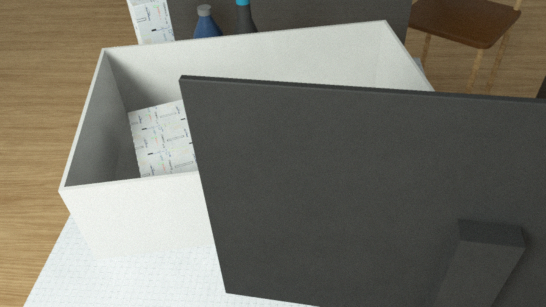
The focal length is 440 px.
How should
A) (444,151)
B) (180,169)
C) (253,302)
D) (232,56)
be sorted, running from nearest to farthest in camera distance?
(444,151) → (253,302) → (180,169) → (232,56)

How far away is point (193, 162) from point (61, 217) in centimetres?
131.6

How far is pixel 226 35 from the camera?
1.395m

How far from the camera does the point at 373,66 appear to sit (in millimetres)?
1016

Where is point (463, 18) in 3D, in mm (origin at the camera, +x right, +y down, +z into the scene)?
(862, -611, 1990)

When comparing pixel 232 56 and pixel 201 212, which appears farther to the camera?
pixel 232 56

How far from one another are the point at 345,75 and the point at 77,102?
188.7cm

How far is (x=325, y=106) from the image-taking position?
1.166 feet

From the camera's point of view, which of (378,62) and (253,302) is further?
(378,62)

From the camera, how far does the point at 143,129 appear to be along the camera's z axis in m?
0.845

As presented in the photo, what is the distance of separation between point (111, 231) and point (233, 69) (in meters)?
0.451

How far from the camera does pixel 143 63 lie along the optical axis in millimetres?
935

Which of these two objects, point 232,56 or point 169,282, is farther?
point 232,56

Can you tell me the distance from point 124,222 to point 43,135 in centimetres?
182.2

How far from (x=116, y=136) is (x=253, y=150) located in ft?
1.955

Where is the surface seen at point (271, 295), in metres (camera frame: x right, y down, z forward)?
(-0.002, 0.187, 0.580)

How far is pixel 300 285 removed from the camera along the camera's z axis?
551 millimetres

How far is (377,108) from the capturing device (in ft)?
1.142

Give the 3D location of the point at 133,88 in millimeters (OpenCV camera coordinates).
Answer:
(-309, -144, 973)

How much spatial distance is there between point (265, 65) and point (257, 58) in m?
0.026

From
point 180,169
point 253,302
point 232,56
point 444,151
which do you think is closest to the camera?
point 444,151

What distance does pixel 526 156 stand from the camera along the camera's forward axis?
0.354 m

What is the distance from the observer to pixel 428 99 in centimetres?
33.4
